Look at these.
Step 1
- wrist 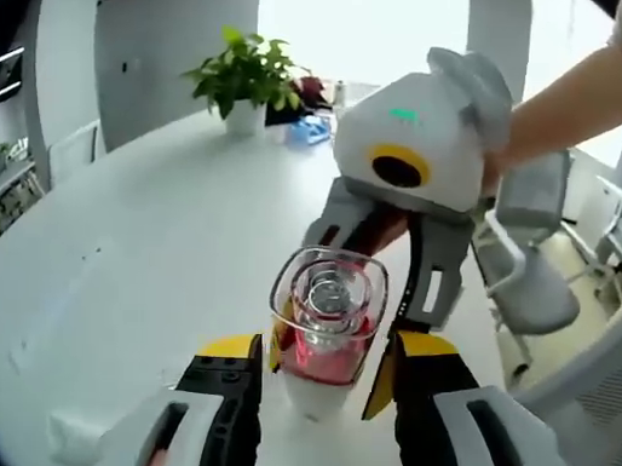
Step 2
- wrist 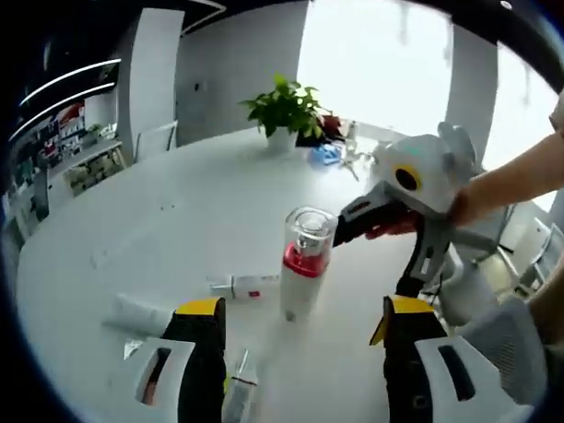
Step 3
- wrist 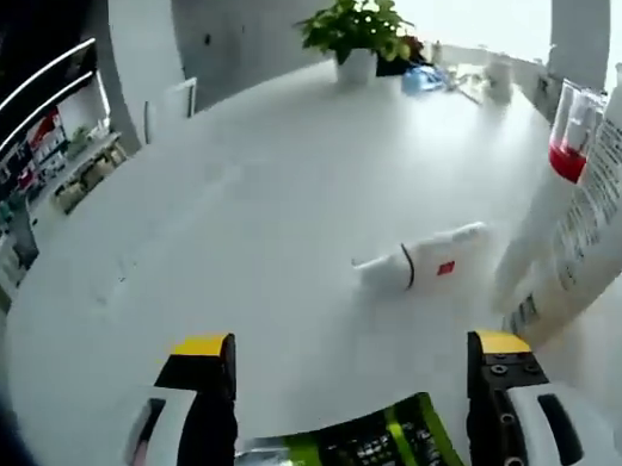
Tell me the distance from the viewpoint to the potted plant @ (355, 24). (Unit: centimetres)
56.2 cm
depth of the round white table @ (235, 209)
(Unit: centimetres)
30.9 cm
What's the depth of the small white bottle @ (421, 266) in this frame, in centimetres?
17.0 cm
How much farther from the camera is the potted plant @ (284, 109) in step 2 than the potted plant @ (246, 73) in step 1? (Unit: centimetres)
12.9 cm
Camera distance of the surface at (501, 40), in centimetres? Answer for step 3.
108.0 cm
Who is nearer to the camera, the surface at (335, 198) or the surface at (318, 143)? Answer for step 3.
the surface at (335, 198)
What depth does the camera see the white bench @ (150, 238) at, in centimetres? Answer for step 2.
35.3 cm
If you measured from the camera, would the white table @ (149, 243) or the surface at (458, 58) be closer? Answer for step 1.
the surface at (458, 58)
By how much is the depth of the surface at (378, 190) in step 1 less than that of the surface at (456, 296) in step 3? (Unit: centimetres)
4.0 cm
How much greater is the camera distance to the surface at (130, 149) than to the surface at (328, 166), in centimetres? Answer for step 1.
17.4 cm
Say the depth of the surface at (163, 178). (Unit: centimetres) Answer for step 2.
60.9 cm
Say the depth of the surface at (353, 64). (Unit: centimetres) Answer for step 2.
156.0 cm
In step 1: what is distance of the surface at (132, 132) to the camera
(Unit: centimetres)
221.1 cm
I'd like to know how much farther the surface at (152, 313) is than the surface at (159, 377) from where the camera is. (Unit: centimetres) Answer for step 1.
5.9 cm
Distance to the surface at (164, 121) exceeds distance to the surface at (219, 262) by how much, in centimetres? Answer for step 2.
177.1 cm
